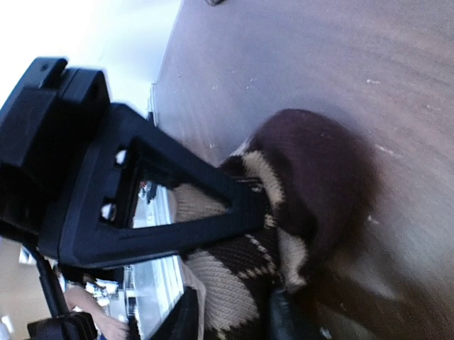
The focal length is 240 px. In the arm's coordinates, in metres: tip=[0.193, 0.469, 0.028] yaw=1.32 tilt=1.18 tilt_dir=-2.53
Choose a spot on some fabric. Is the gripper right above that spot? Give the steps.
Fabric: at (301, 155)
Where the gripper would land: (272, 289)
Gap right in the picture ≈ 0.032 m
Gap up in the picture ≈ 0.055 m
Picture right, in the arm's axes = (cos(yaw), sin(yaw)) = (cos(1.32), sin(1.32)) = (0.248, 0.969)
Picture up, in the arm's axes = (-sin(yaw), cos(yaw)) = (-0.969, 0.248)
Move = gap right × picture right + gap up × picture up = 0.032 × (0.248, 0.969) + 0.055 × (-0.969, 0.248) = (-0.045, 0.045) m
Goal = tip + move = (0.193, 0.469) + (-0.045, 0.045) = (0.148, 0.514) m
Length of the move = √((-0.045)² + 0.045²) = 0.064 m
Lined up (within 0.02 m)? 0.064 ≥ 0.02, so no
